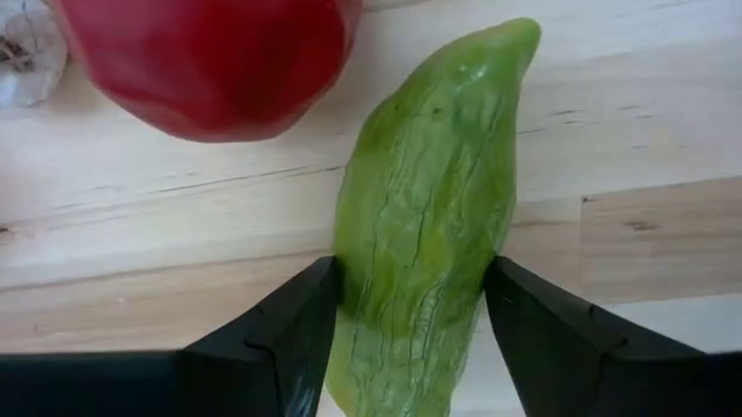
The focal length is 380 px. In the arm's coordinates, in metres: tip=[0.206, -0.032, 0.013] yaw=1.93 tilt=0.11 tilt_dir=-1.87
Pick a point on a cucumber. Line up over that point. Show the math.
Cucumber: at (426, 200)
Going straight down, the gripper lands at: (412, 275)
Offset right in the image ≈ 0.003 m
Offset up in the image ≈ 0.026 m
Image right, in the arm's axes = (cos(yaw), sin(yaw)) = (cos(1.93), sin(1.93)) = (-0.352, 0.936)
Image up, in the arm's axes = (-sin(yaw), cos(yaw)) = (-0.936, -0.352)
Move = offset right · image right + offset up · image up = 0.003 · (-0.352, 0.936) + 0.026 · (-0.936, -0.352) = (-0.025, -0.006) m
Target = tip + move = (0.206, -0.032) + (-0.025, -0.006) = (0.181, -0.038) m
Distance to move = √((-0.025)² + (-0.006)²) = 0.026 m
Lined up to begin with (within 0.02 m)? 0.026 ≥ 0.02, so no
